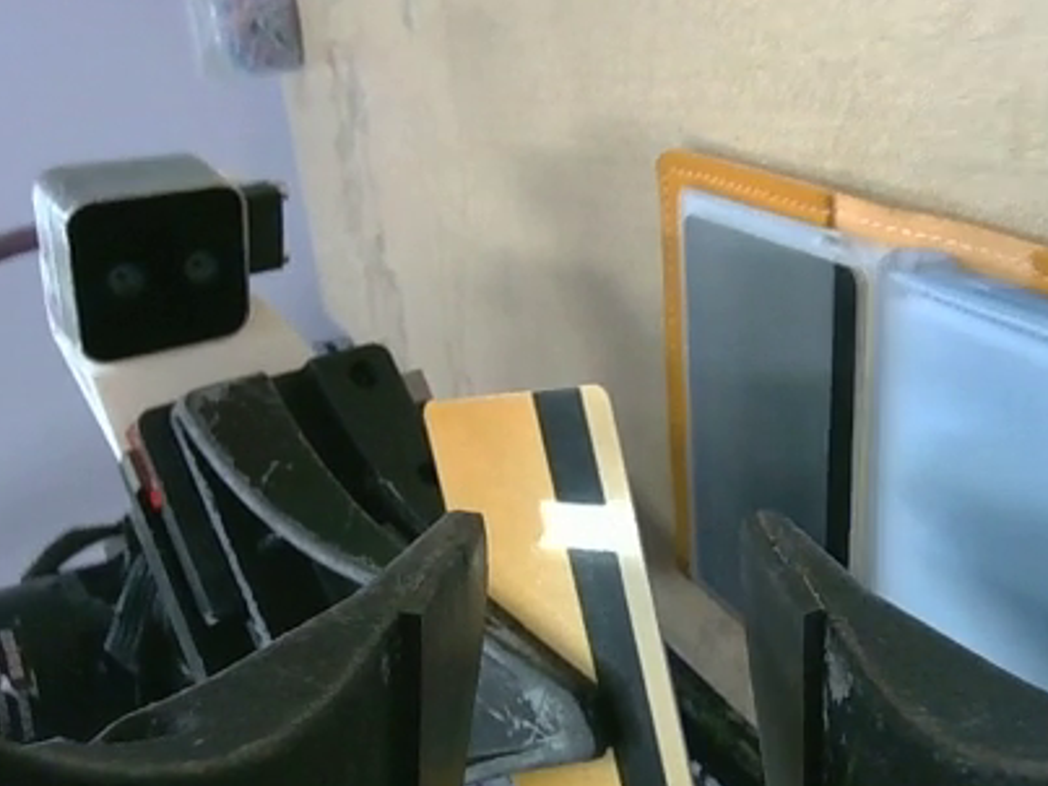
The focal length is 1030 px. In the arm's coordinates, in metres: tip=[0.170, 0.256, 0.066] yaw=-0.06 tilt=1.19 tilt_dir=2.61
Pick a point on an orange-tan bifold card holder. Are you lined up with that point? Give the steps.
Orange-tan bifold card holder: pixel (981, 376)
Going straight down, the gripper lands at: (867, 468)
Gap right in the image: about 0.025 m
Gap up in the image: about 0.028 m
Image right, in the arm's axes = (cos(yaw), sin(yaw)) = (cos(-0.06), sin(-0.06)) = (0.998, -0.060)
Image up, in the arm's axes = (-sin(yaw), cos(yaw)) = (0.060, 0.998)
Move = gap right * image right + gap up * image up = 0.025 * (0.998, -0.060) + 0.028 * (0.060, 0.998) = (0.027, 0.026) m
Goal = tip + move = (0.170, 0.256) + (0.027, 0.026) = (0.197, 0.282) m
Distance to move = sqrt(0.027^2 + 0.026^2) = 0.037 m
Lined up (within 0.02 m)? 0.037 >= 0.02, so no
